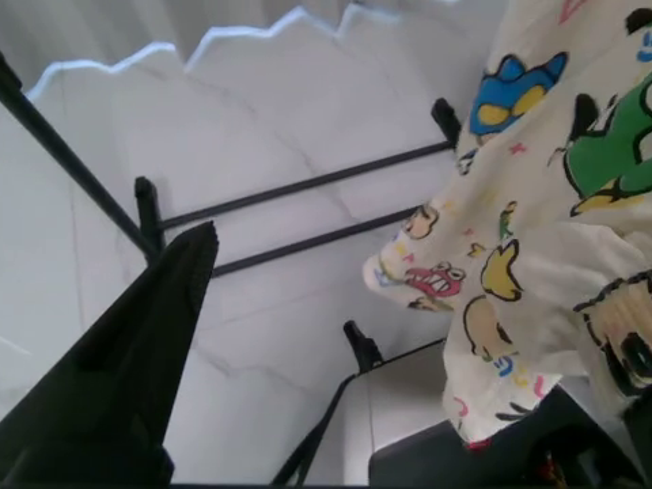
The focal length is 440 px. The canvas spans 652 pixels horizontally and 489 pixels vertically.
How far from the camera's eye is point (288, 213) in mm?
954

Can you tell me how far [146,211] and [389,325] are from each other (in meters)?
0.552

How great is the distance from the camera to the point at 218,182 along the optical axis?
3.290 feet

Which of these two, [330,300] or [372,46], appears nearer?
[330,300]

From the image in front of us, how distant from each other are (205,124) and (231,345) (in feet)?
1.846

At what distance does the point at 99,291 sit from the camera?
880 millimetres

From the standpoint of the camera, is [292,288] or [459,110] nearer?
[292,288]

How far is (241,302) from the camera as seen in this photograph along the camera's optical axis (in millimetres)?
861

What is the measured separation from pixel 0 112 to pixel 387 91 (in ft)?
3.139

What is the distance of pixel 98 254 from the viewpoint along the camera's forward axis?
0.920m

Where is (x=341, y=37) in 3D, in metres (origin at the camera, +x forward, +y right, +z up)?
(1.230, 0.046, 0.581)

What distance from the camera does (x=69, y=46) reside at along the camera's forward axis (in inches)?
44.70

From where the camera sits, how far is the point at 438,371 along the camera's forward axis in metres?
0.547

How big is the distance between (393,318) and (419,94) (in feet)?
2.006

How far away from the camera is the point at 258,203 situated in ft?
3.164

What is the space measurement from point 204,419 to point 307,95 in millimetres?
789

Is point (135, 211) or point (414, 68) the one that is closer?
point (135, 211)

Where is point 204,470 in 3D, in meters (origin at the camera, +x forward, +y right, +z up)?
(0.719, -0.196, -0.369)

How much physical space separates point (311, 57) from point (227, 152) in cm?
38.0

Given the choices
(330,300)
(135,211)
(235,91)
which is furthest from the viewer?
(235,91)

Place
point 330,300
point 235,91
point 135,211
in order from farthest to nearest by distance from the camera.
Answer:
1. point 235,91
2. point 135,211
3. point 330,300

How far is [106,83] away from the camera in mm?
1157

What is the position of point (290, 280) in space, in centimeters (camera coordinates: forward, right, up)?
(88.0, -6.9, -7.3)
